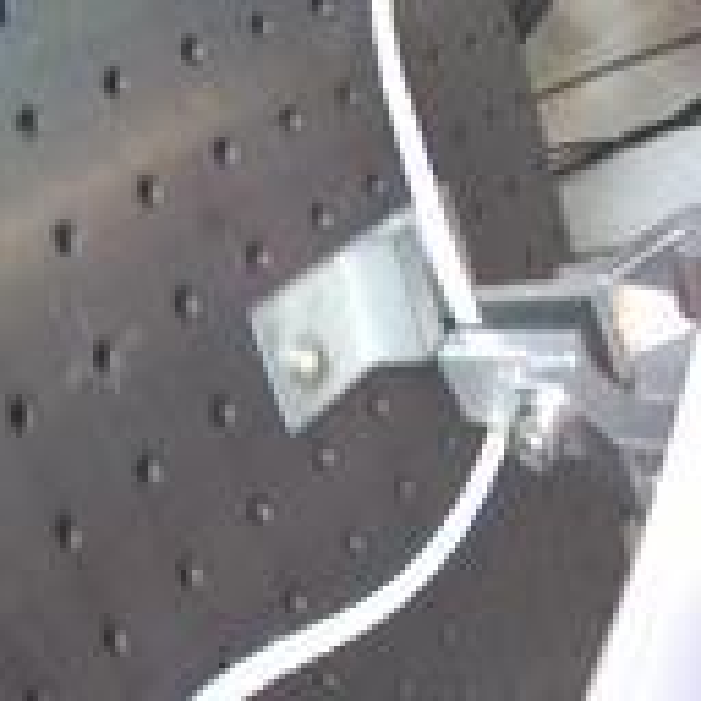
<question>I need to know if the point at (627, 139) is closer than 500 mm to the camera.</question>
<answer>No</answer>
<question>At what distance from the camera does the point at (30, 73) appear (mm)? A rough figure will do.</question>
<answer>127 mm</answer>
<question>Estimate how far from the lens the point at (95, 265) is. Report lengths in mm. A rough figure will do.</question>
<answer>137 mm</answer>
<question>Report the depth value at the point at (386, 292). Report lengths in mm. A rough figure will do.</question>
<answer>170 mm</answer>
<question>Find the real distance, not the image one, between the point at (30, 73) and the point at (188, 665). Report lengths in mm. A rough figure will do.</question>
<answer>125 mm</answer>
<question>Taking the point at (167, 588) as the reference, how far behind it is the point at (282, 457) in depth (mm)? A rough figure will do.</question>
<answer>22 mm</answer>
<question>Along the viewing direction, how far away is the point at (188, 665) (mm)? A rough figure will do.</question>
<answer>149 mm</answer>
